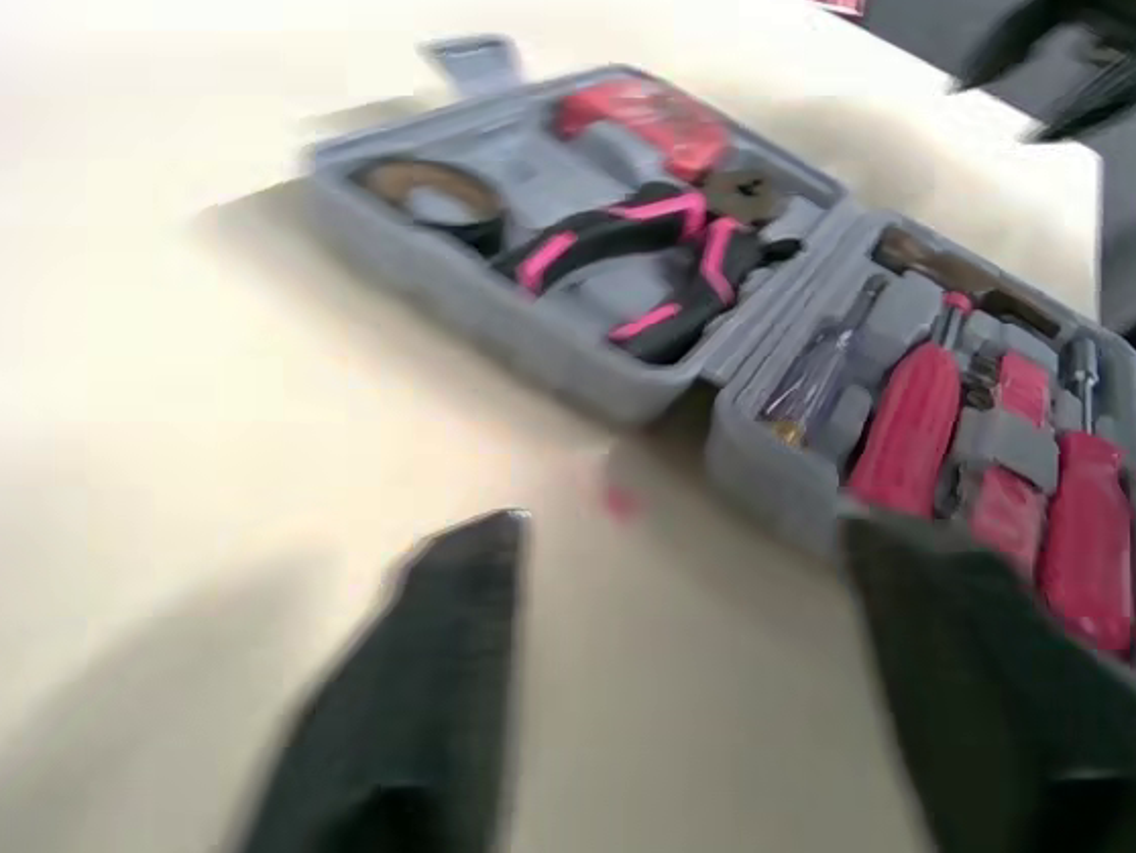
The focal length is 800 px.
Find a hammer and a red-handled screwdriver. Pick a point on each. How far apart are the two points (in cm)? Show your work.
Hammer: at (900, 251), depth: about 30.9 cm
Red-handled screwdriver: at (1086, 566), depth: about 19.6 cm
Gap in the image plane: about 10.7 cm
Depth gap = 30.9 - 19.6 = 11.3 cm
Distance = sqrt(gap in the image plane^2 + depth gap^2) = sqrt(10.7^2 + 11.3^2) = 15.6 cm
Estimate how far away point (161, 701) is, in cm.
12.6
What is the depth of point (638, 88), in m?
0.321
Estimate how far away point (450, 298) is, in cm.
20.1
